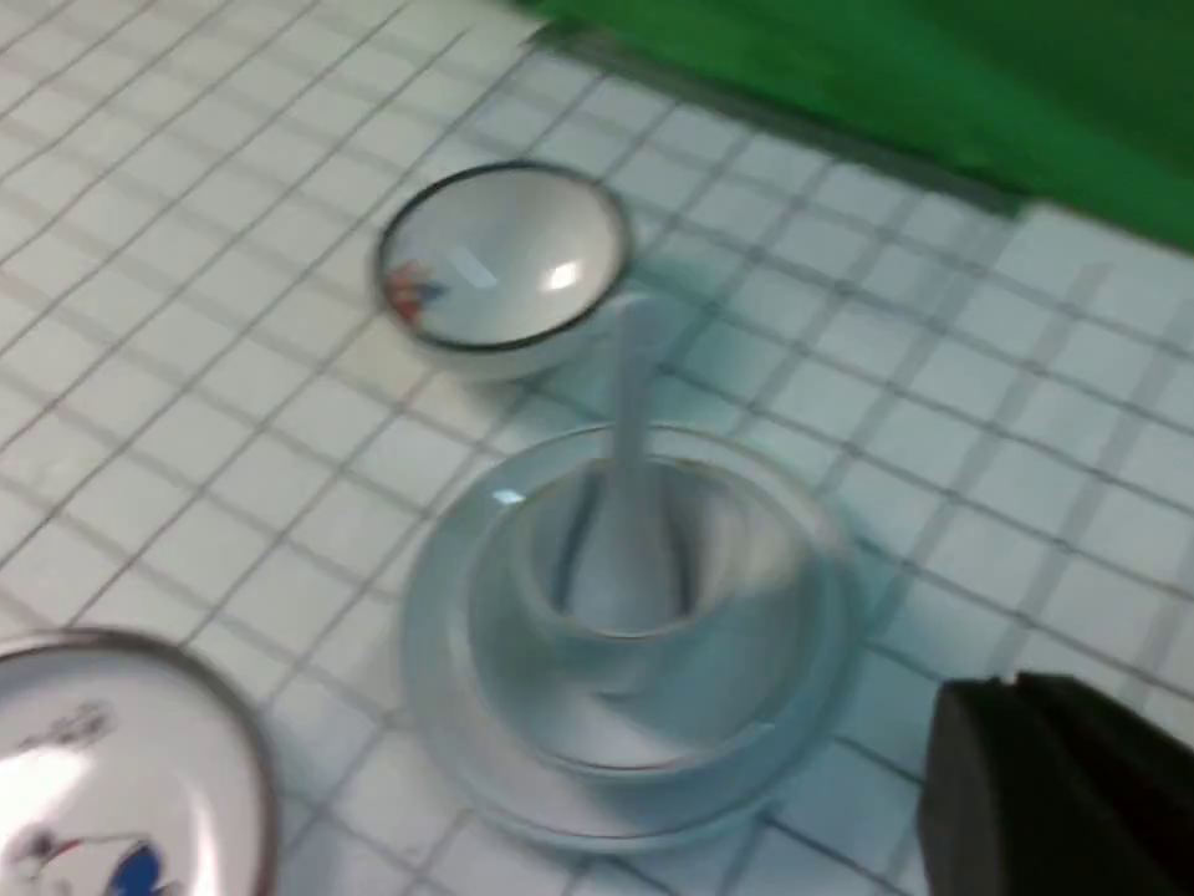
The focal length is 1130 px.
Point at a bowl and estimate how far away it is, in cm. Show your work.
Position in the image: (501, 259)
Edge pixels: (374, 270), (624, 270)
Size in the image = 624 - 374 = 250 px
Actual size ≈ 11.6 cm
Distance from the camera = focal length * actual size / size in the image = 1130 * 11.6 / 250 = 52.4 cm
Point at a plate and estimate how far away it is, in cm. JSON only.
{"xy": [59, 773], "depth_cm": 42.9}
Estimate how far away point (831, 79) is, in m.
0.59
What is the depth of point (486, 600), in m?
0.43
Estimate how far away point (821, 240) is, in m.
0.57
